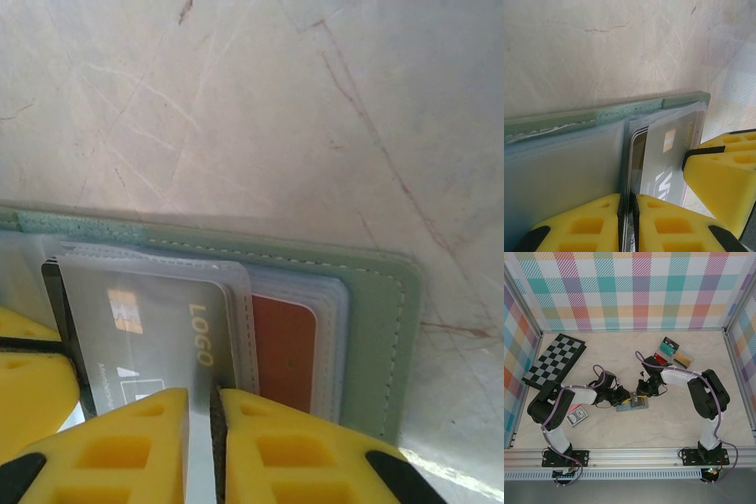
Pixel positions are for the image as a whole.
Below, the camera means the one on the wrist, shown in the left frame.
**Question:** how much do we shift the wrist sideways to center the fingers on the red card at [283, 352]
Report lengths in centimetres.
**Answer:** right: 1.7cm

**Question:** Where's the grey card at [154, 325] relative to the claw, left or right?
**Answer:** left

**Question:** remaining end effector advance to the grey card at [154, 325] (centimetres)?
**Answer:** around 1.0cm

